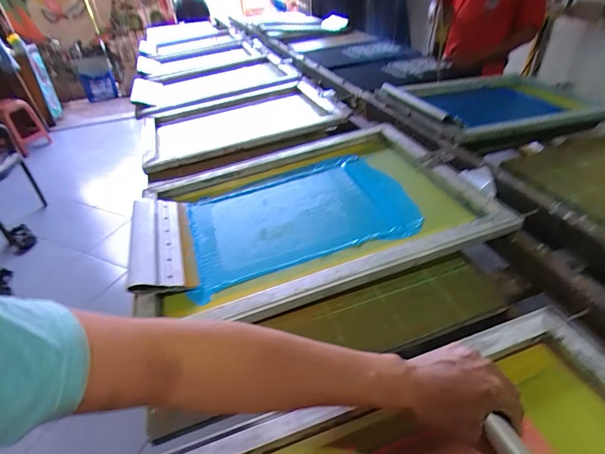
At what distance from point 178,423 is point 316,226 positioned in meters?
0.438

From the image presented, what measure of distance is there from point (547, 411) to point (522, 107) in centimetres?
127.4

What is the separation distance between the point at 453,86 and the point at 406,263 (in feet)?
3.095

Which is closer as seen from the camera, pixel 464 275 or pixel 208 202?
pixel 464 275

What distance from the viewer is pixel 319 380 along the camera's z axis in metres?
0.342

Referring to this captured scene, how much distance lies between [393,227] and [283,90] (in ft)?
3.339

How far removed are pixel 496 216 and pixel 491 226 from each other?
4.1cm

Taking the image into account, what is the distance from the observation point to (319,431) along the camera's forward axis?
1.516 ft

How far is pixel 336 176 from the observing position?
939 mm

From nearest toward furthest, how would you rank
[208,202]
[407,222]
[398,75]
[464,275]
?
[464,275] < [407,222] < [208,202] < [398,75]

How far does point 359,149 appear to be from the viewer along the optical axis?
1014 millimetres

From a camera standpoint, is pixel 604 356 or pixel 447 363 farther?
pixel 604 356

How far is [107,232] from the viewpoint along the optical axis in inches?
96.65

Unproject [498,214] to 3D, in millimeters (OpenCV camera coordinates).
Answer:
(384, -24, 694)

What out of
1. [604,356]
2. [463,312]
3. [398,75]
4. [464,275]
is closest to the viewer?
[604,356]

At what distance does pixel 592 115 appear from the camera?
112.4 centimetres

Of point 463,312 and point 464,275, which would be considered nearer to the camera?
point 463,312

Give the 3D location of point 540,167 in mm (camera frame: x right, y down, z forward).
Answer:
(650, -162, 969)

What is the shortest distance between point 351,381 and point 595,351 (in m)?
0.390

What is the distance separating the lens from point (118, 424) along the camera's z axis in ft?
1.604

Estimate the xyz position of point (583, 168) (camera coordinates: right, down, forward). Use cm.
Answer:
(73.8, -15.5, 93.3)

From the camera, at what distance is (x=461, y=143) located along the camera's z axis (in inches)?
38.95

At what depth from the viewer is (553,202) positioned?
74.5cm
